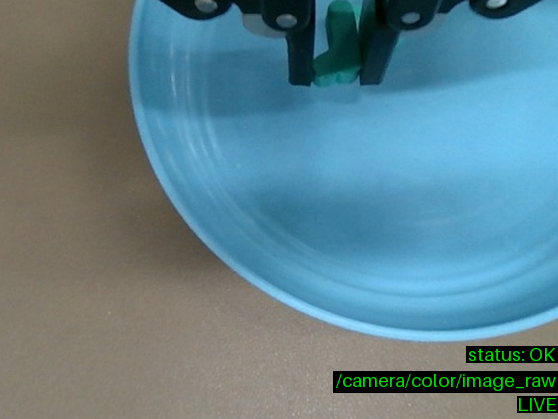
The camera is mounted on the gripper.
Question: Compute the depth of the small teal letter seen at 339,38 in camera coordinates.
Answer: 15.1 cm

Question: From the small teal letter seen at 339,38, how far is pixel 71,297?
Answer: 13.0 cm

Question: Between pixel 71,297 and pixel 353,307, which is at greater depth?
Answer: Pixel 71,297

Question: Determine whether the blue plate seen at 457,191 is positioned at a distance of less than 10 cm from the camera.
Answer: No

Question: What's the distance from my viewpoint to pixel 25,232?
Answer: 18.4 cm

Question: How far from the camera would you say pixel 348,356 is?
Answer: 16.4 cm

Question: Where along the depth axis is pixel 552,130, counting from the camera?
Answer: 17.0 cm

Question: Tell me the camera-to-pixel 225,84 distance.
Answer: 18.1 cm

